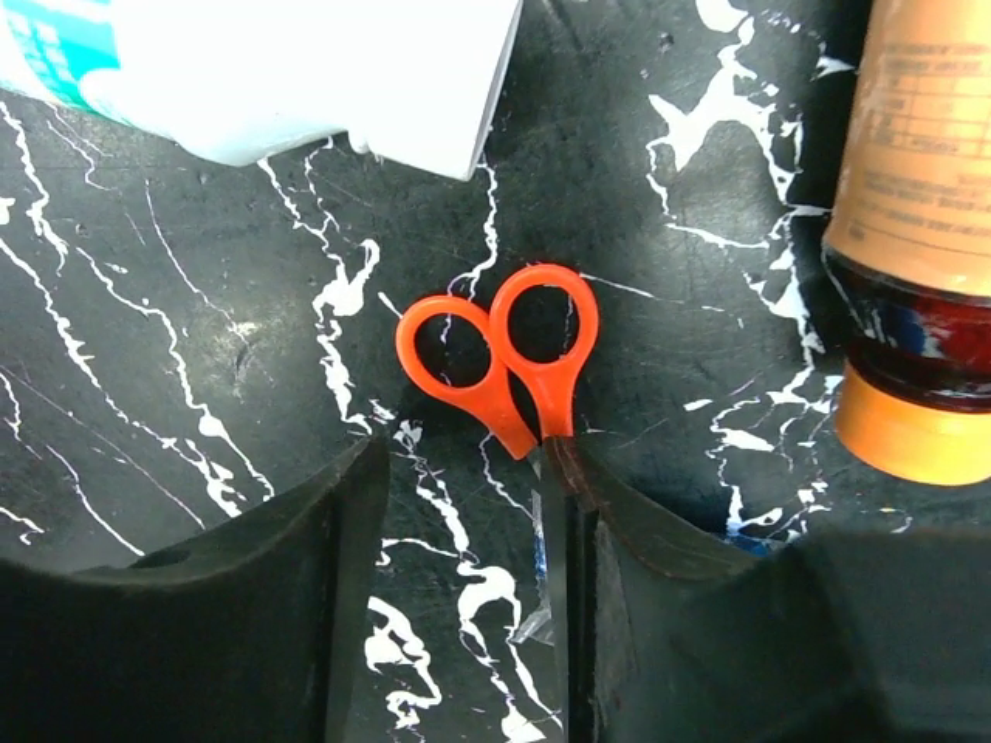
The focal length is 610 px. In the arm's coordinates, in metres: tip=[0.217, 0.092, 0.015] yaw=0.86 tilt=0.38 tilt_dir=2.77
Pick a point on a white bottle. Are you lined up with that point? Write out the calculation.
White bottle: at (245, 81)
Where the gripper would land: (467, 432)
Error right in the image ≈ -0.023 m
Error up in the image ≈ 0.082 m
Image right, in the arm's axes = (cos(yaw), sin(yaw)) = (cos(0.86), sin(0.86)) = (0.652, 0.758)
Image up, in the arm's axes = (-sin(yaw), cos(yaw)) = (-0.758, 0.652)
Move = error right × image right + error up × image up = -0.023 × (0.652, 0.758) + 0.082 × (-0.758, 0.652) = (-0.077, 0.036) m
New position = tip + move = (0.217, 0.092) + (-0.077, 0.036) = (0.140, 0.128) m
Length of the move = √((-0.077)² + 0.036²) = 0.085 m
Lined up (within 0.02 m)? 0.085 ≥ 0.02, so no
